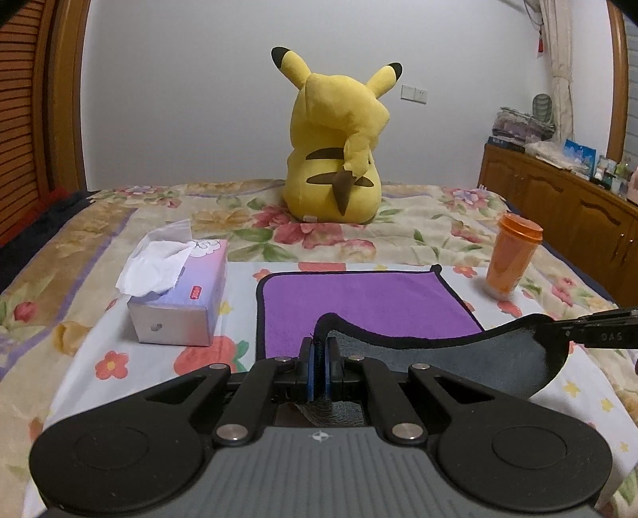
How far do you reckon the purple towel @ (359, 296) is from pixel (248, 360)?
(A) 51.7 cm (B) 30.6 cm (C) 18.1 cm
C
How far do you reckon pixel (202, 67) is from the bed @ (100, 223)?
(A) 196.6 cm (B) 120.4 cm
B
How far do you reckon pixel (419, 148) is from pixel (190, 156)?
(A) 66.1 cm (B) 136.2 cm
B
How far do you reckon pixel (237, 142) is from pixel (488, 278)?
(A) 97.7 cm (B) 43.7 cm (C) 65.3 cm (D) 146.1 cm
D
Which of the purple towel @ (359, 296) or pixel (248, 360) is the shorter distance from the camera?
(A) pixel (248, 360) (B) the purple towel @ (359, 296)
A
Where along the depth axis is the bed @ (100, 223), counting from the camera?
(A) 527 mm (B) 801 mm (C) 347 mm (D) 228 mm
A
